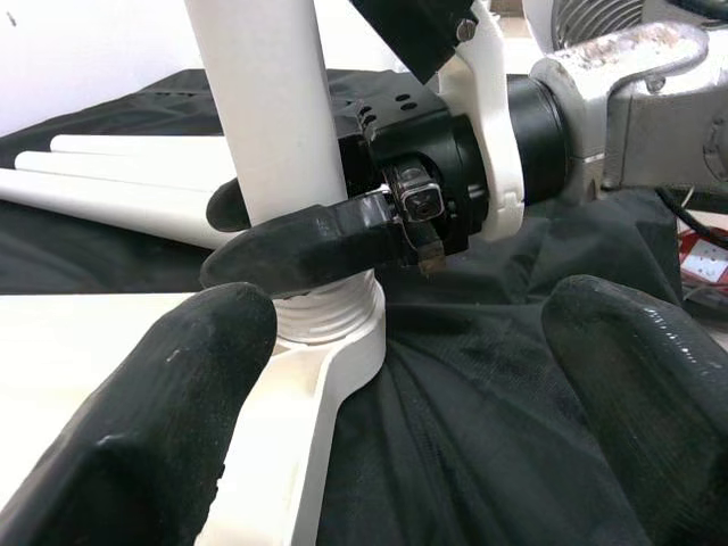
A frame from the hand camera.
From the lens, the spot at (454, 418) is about 19.4 cm away.
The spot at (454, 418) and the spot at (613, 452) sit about 12.0 cm from each other.
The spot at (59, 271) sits 32.1 cm from the camera.
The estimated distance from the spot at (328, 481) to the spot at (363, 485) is 1.4 cm.
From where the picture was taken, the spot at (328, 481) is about 17.5 cm away.
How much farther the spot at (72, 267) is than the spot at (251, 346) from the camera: 23.5 cm.
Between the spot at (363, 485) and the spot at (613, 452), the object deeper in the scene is the spot at (363, 485).
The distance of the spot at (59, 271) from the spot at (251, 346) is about 30.5 cm.
